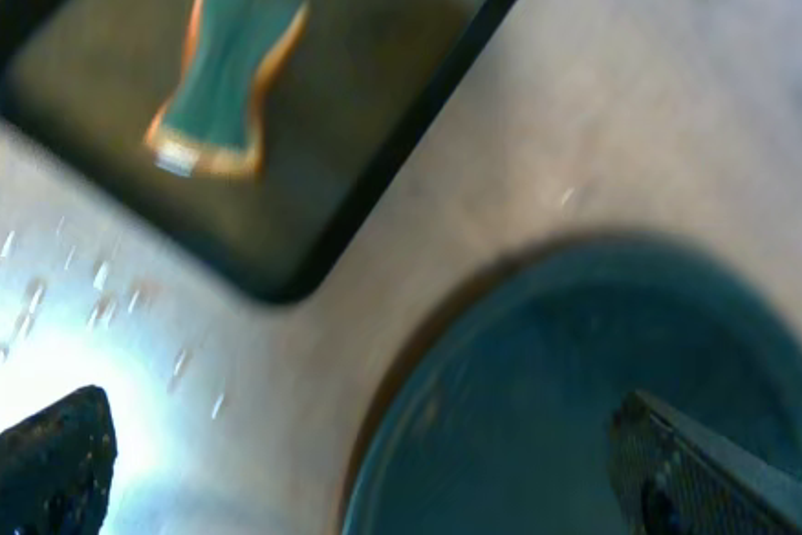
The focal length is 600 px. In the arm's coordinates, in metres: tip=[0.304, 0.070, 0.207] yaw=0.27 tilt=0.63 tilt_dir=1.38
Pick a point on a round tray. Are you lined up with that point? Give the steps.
Round tray: pixel (597, 374)
Spot straight below the gripper: (228, 316)
Gap right in the picture ≈ 0.219 m
Gap up in the picture ≈ -0.039 m
Picture right, in the arm's axes = (cos(yaw), sin(yaw)) = (cos(0.27), sin(0.27)) = (0.964, 0.267)
Picture up, in the arm's axes = (-sin(yaw), cos(yaw)) = (-0.267, 0.964)
Move = gap right × picture right + gap up × picture up = 0.219 × (0.964, 0.267) + (-0.039) × (-0.267, 0.964) = (0.222, 0.021) m
Goal = tip + move = (0.304, 0.070) + (0.222, 0.021) = (0.526, 0.091) m
Distance to move = √(0.222² + 0.021²) = 0.223 m
Lined up (within 0.02 m)? 0.223 ≥ 0.02, so no
